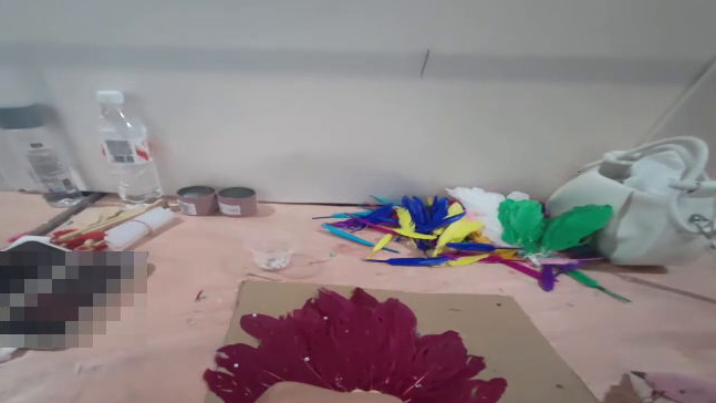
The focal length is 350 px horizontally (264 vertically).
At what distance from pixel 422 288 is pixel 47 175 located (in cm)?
61.6

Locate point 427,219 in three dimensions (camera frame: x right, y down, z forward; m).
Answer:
(0.107, 0.042, 0.590)

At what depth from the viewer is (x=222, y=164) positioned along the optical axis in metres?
0.614

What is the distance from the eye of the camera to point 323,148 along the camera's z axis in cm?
65.2

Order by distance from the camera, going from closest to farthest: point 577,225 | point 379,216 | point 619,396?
1. point 619,396
2. point 577,225
3. point 379,216

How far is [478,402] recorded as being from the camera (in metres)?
0.263

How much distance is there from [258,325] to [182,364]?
0.084 m

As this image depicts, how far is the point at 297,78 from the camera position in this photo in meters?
0.654

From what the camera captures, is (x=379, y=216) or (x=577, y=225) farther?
(x=379, y=216)

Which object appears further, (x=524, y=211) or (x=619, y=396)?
(x=524, y=211)

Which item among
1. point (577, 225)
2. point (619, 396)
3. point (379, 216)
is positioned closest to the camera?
point (619, 396)

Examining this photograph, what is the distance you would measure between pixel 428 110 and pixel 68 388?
0.717 m

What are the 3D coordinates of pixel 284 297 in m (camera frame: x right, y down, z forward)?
(-0.082, 0.141, 0.371)

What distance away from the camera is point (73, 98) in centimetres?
52.4

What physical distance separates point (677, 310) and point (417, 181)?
0.411m

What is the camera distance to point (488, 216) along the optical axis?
592mm

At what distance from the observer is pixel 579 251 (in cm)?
56.0

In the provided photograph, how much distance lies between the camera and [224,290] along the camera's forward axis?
0.373 meters

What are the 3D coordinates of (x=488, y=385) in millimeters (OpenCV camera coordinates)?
(112, 206, 283)

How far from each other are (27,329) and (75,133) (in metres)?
0.421

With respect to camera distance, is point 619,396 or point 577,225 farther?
point 577,225

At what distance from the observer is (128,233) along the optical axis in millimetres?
456

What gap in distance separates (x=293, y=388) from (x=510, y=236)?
0.472 metres
